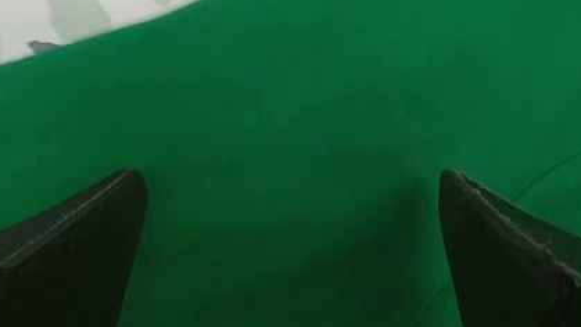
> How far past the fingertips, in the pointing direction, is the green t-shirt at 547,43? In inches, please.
Approx. 2.4 in.
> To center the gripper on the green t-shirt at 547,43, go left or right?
Right, as far as I can tell.
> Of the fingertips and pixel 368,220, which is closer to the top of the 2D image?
The fingertips are closer to the top edge than pixel 368,220.
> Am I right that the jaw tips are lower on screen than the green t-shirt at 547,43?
Yes.
